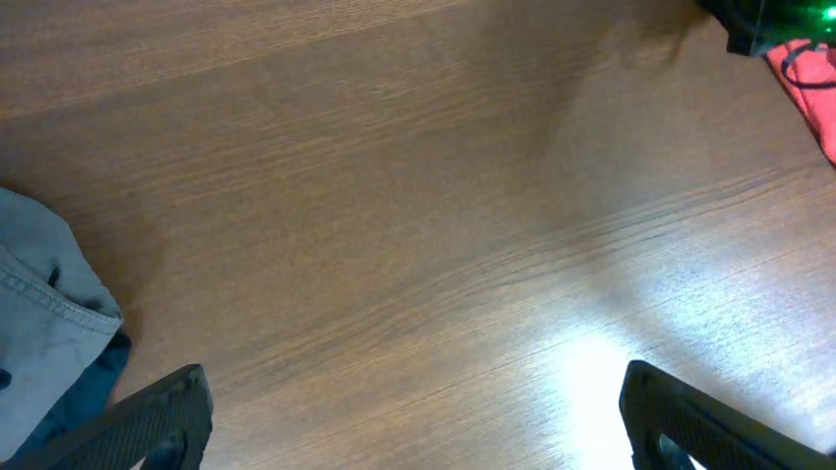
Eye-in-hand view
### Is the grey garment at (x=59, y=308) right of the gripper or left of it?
Left.

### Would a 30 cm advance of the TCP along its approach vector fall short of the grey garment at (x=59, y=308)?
No.

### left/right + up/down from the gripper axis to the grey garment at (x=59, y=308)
Left by 24.3 cm, down by 9.7 cm.

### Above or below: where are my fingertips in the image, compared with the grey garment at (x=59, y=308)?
Below.

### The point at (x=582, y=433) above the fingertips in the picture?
No.

